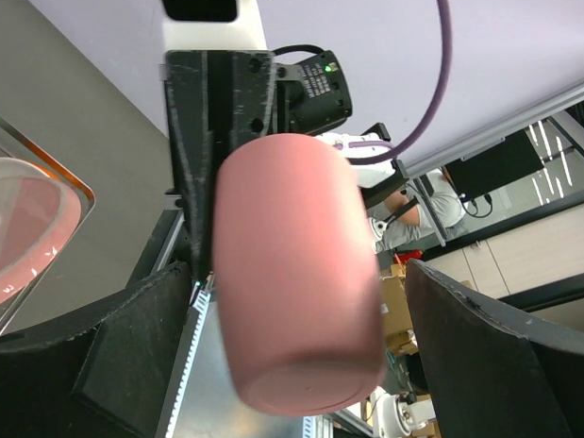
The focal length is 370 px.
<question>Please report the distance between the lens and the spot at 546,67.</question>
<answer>73.5 centimeters</answer>
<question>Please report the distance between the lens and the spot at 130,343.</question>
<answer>9.7 centimeters</answer>
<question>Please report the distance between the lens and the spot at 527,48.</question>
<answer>71.2 centimeters</answer>
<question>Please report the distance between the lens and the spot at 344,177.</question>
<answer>16.9 centimeters</answer>
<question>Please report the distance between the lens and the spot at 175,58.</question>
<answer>19.4 centimeters</answer>
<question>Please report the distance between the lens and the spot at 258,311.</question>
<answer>12.5 centimeters</answer>
